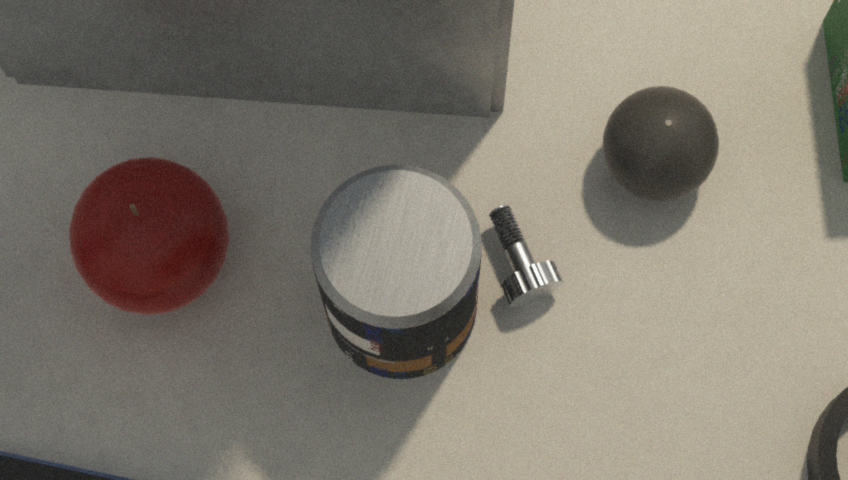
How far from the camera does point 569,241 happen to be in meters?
0.794

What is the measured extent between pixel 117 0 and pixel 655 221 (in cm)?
28.6

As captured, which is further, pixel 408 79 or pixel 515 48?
pixel 515 48

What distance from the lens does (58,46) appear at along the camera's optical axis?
0.771 m

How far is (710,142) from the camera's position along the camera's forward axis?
0.760 m

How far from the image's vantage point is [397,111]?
816 millimetres

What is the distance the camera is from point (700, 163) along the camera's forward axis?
75.8 centimetres

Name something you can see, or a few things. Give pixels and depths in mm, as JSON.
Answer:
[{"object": "can", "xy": [398, 269], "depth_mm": 676}]

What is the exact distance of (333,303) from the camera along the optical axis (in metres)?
0.677

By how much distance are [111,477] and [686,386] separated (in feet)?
0.920

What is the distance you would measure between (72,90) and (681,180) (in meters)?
0.316

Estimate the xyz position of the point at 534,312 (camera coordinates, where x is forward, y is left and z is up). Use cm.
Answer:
(78.3, -5.5, -3.6)

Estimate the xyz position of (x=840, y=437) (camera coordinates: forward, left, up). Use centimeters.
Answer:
(76.3, -20.1, -9.5)

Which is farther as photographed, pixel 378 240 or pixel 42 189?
pixel 42 189

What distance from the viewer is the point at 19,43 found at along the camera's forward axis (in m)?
0.771

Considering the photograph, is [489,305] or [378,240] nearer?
[378,240]

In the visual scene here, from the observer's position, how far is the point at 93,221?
731 millimetres

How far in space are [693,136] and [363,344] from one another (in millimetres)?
187
